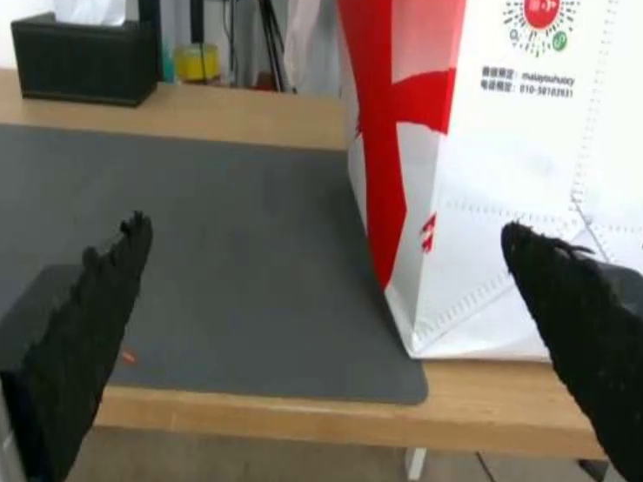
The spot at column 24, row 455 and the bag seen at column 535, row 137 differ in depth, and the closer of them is the spot at column 24, row 455.
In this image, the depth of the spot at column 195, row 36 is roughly 137.2cm.
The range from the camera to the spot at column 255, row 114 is 75.8cm.
